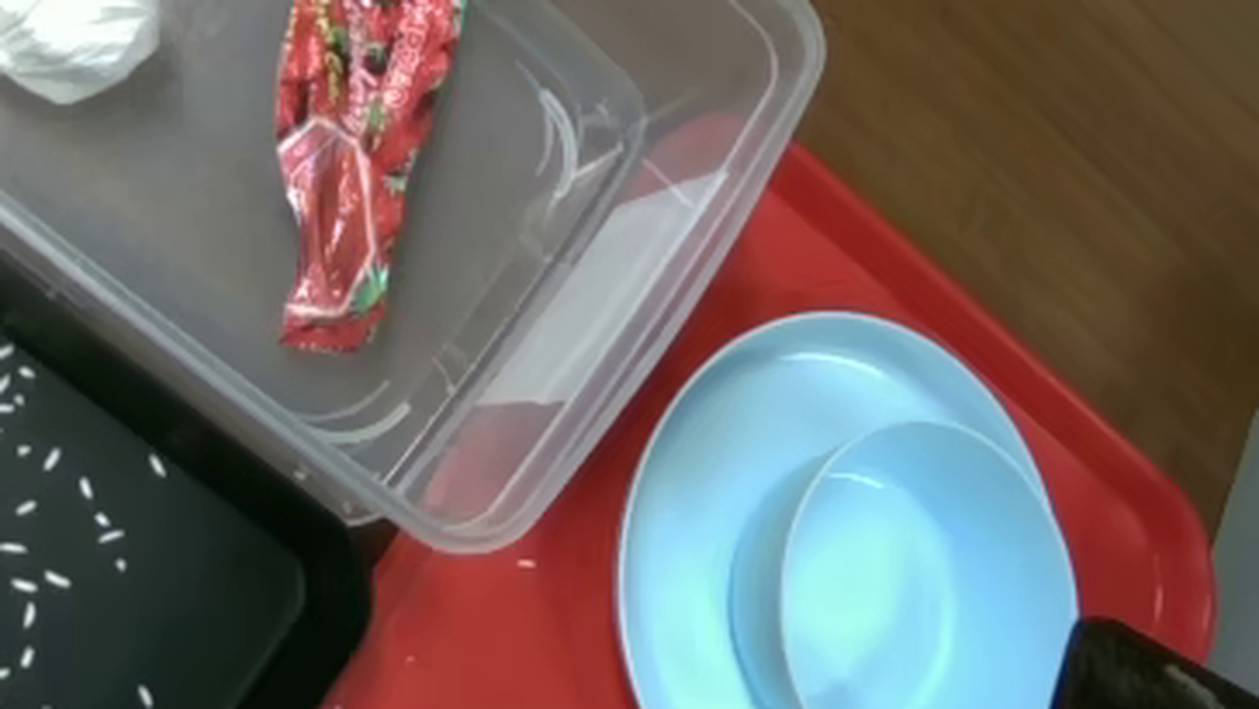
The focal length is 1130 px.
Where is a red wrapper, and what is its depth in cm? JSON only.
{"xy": [371, 29], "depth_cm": 36.1}
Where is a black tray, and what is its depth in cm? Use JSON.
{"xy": [226, 620], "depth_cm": 31.9}
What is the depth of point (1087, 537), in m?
0.45
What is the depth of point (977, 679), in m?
0.41
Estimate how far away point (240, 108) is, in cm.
35.1
